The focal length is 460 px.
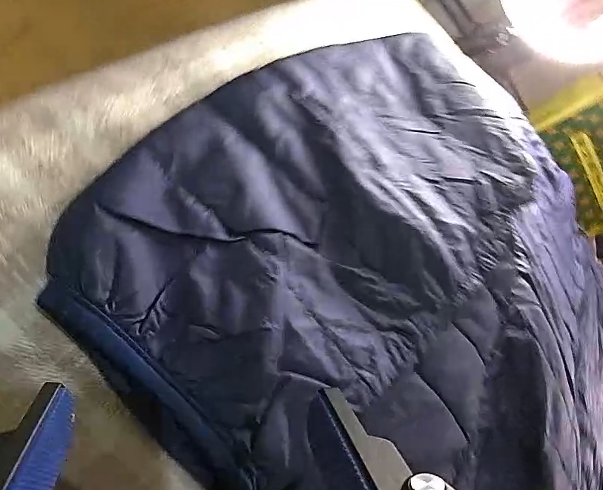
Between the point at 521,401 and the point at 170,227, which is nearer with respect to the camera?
the point at 170,227

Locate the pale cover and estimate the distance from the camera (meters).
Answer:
(7, 195), 0.127 meters

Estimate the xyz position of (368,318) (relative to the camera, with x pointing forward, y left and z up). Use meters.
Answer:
(0.213, -0.032, -0.034)

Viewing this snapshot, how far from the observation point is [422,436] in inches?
8.10

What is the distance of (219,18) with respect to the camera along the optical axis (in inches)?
29.22

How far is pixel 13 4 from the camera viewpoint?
46.8 cm

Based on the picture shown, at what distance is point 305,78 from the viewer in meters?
0.263

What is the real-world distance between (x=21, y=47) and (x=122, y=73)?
425 mm

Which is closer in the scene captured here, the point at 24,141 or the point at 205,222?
the point at 24,141

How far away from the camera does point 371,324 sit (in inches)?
8.38

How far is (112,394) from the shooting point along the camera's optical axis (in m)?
0.131

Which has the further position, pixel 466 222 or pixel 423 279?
pixel 466 222

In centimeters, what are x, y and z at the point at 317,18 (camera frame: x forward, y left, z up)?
(31.3, -2.0, 16.7)

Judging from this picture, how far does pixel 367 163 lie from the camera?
25.5cm

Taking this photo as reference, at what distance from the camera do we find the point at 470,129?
1.172 ft

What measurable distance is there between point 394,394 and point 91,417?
0.137m

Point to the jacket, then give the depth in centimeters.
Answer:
[335, 223], 22.2 centimeters

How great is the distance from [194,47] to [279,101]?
0.053 meters

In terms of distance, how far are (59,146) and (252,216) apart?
0.084 m
